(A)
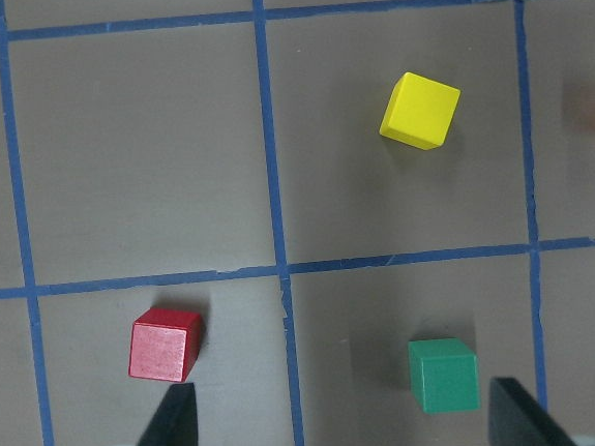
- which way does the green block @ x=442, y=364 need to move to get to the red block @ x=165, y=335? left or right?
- Left.
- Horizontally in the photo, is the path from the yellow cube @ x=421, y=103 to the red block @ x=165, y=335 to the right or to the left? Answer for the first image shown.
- Left.
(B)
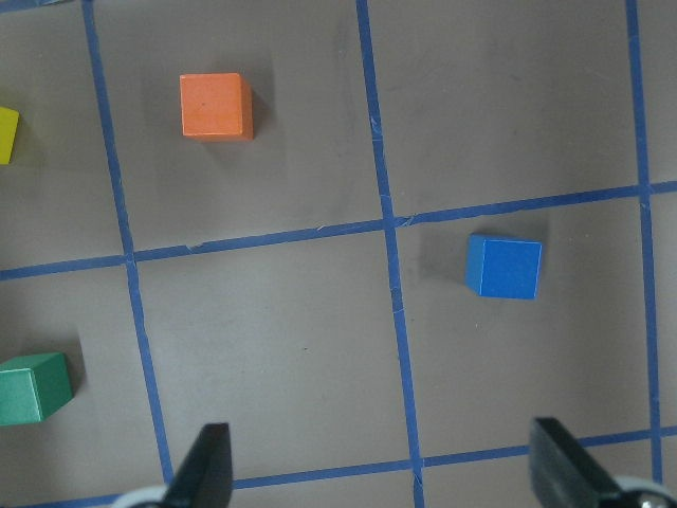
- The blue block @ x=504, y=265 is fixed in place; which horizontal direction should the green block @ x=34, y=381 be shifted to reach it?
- Right.
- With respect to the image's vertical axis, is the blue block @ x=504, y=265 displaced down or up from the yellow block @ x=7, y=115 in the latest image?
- Down.
